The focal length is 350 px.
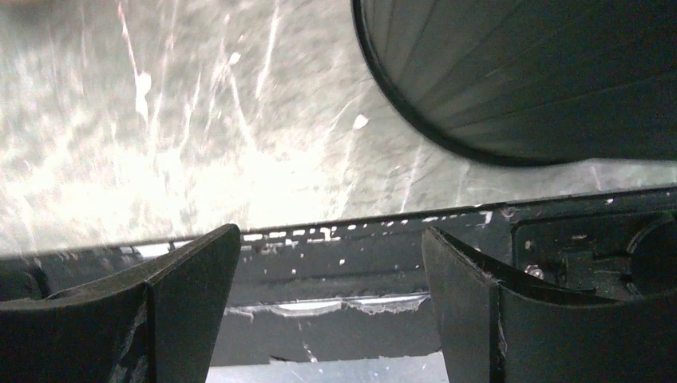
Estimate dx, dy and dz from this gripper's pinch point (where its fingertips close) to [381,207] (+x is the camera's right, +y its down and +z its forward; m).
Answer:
(0.034, -0.005, 0.116)

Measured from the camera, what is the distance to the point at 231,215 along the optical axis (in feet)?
0.93

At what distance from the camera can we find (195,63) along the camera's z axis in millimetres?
265

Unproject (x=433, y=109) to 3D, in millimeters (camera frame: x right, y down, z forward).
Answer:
(63, -57, 246)

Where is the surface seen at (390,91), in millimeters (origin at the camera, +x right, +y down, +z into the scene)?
(33, -71, 249)

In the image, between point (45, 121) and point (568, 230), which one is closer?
point (568, 230)

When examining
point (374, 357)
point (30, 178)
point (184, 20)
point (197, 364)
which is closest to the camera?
point (197, 364)

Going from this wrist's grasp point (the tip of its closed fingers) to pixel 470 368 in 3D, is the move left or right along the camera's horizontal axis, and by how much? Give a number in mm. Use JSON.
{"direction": "right", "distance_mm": 40}

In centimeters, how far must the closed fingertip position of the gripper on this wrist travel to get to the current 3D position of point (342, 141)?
12.4

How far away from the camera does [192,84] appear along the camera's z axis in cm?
26.9

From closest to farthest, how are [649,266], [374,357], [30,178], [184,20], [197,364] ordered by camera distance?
[197,364] → [649,266] → [184,20] → [374,357] → [30,178]

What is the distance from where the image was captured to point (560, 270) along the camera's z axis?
0.811 feet

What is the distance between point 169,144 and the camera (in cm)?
28.0

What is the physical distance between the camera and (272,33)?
253 millimetres

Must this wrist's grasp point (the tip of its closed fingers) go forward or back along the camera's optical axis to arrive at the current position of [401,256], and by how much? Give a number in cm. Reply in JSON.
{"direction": "forward", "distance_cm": 11.9}

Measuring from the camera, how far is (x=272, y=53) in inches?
10.06

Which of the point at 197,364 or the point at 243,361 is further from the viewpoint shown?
the point at 243,361

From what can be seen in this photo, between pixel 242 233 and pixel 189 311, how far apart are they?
188 millimetres

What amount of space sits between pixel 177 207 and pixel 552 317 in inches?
11.46

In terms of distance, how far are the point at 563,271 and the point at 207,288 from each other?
0.799ft

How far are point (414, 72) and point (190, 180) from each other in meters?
0.20

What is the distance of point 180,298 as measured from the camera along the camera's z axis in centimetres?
9.6

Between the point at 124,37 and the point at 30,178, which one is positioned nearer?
the point at 124,37

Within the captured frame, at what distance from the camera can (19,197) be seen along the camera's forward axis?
1.018 ft

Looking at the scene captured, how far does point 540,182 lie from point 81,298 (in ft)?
0.86

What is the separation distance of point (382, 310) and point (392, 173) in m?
0.11

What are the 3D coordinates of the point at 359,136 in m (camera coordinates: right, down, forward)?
(0.011, -0.039, 0.258)
